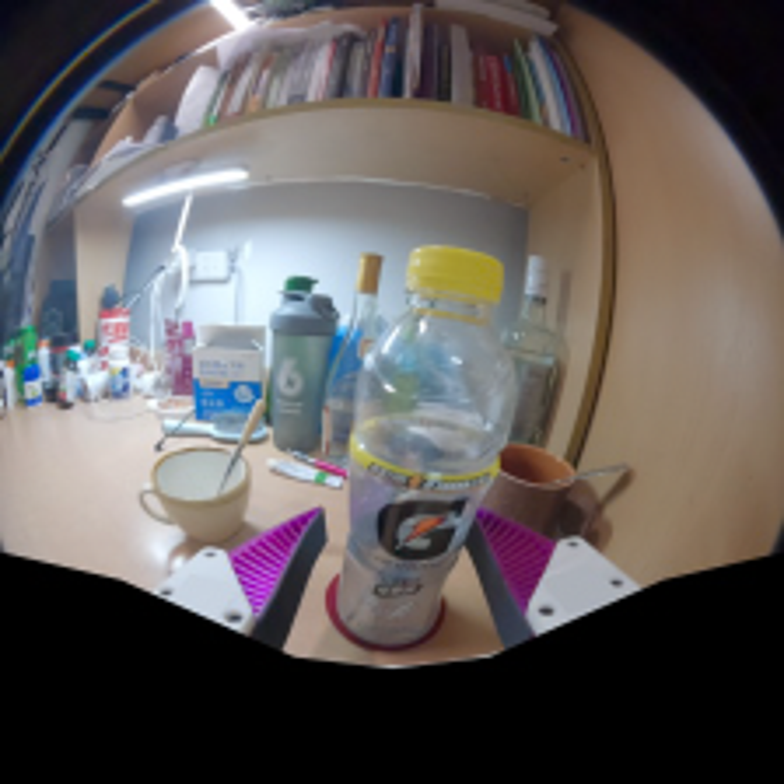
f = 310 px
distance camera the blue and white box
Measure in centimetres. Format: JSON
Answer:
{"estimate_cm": 45.0}
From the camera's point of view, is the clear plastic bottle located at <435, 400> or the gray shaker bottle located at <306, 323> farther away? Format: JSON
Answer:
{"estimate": "gray shaker bottle"}
